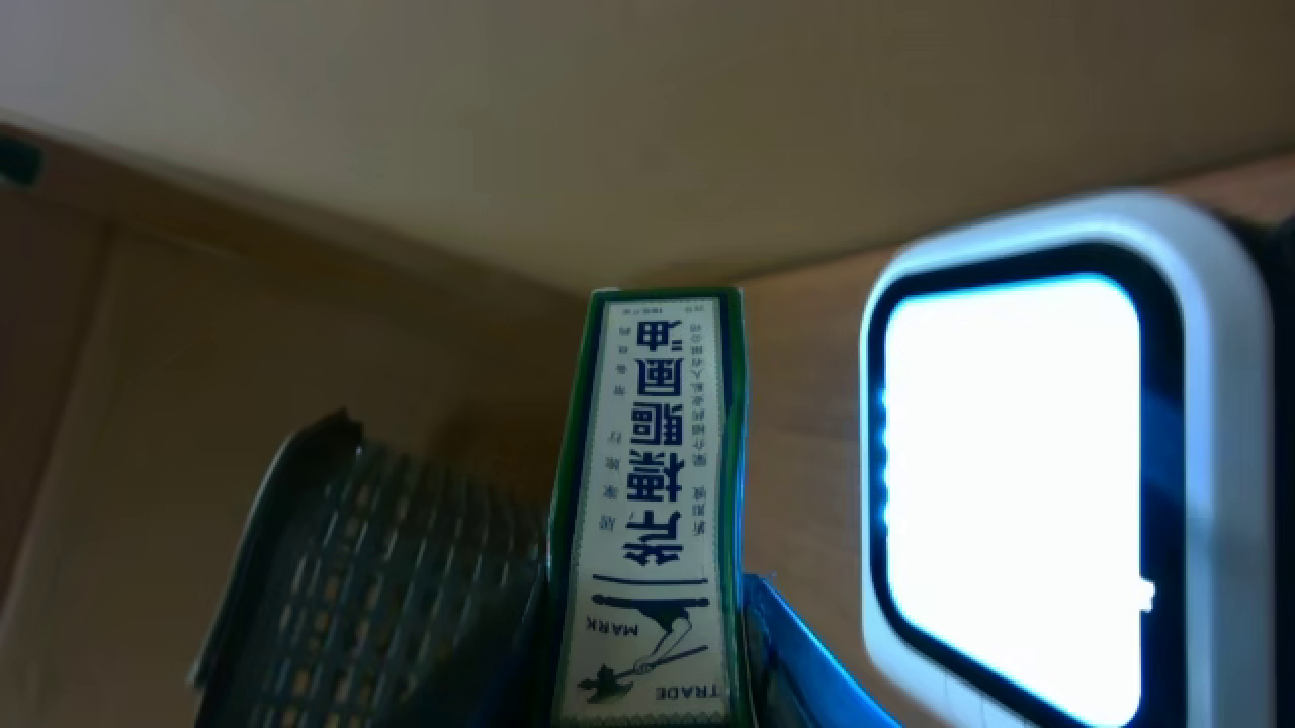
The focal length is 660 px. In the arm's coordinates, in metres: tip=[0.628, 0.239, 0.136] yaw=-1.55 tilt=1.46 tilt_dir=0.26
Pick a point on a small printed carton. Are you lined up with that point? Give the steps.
Small printed carton: pixel (648, 526)
Spot straight below the gripper: (1006, 696)
Error right in the image: about 0.015 m (measured parallel to the ground, though from here the point appears left of the landing spot)
Error up in the image: about 0.002 m
Image right, in the arm's axes = (cos(yaw), sin(yaw)) = (cos(-1.55), sin(-1.55)) = (0.021, -1.000)
Image up, in the arm's axes = (-sin(yaw), cos(yaw)) = (1.000, 0.021)
Move = error right * image right + error up * image up = 0.015 * (0.021, -1.000) + 0.002 * (1.000, 0.021) = (0.002, -0.015) m
Goal = tip + move = (0.628, 0.239) + (0.002, -0.015) = (0.630, 0.224) m
Length of the move = sqrt(0.002^2 + (-0.015)^2) = 0.015 m
Lined up (within 0.02 m)? 0.015 < 0.02, so yes
